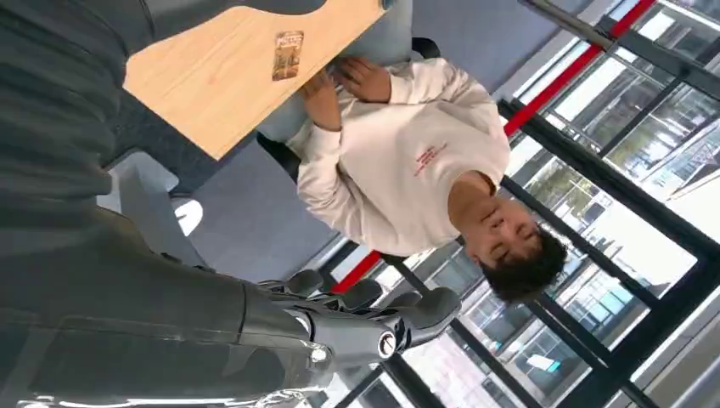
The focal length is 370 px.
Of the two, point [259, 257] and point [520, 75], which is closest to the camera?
point [259, 257]
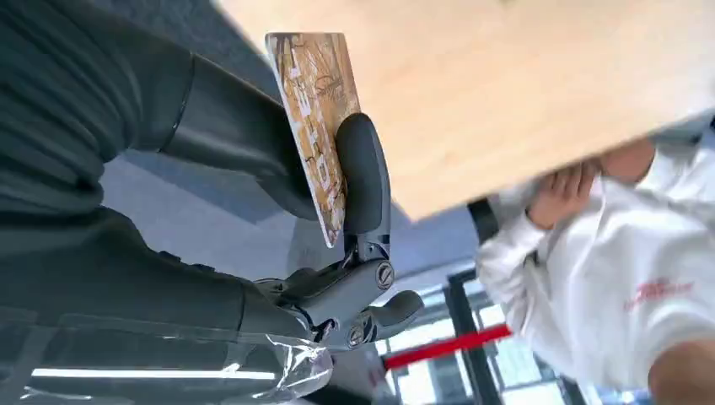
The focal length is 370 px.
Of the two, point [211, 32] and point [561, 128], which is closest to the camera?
point [561, 128]
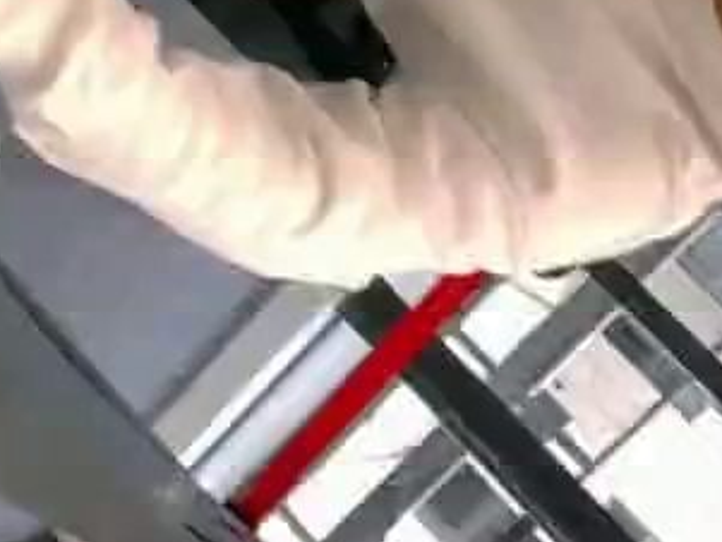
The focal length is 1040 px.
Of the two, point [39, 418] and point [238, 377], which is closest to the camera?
point [39, 418]
